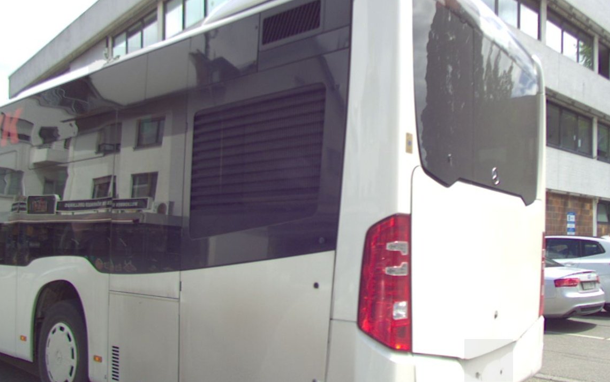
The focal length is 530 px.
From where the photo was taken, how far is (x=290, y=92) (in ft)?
10.5

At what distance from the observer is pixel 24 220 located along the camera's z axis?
687 cm

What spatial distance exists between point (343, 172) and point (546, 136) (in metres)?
1.07

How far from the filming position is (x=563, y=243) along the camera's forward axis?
2181mm

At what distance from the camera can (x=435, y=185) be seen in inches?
99.0

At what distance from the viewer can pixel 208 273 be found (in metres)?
3.36

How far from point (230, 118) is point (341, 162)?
315 cm

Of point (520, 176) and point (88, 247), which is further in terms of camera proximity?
point (88, 247)

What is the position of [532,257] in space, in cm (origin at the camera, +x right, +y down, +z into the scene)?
(96, 27, 221)

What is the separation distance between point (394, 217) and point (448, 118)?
0.51 metres

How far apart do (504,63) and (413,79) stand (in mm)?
502

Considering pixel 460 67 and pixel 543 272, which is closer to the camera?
pixel 543 272

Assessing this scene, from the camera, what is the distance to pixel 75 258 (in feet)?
15.0

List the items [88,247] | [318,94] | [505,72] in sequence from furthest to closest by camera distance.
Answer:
1. [88,247]
2. [318,94]
3. [505,72]

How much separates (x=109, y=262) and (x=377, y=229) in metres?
2.41

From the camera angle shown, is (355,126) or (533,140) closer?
(533,140)

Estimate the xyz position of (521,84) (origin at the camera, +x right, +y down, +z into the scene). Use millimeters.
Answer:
(902, -429, 2218)

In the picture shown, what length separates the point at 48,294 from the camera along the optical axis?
4758 mm

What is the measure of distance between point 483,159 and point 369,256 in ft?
2.32

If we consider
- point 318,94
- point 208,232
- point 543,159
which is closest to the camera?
point 543,159

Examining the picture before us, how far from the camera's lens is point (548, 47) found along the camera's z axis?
2177 millimetres

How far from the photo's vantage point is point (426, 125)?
255 centimetres

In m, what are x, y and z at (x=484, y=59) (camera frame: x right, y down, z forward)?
(0.78, -0.55, 2.31)
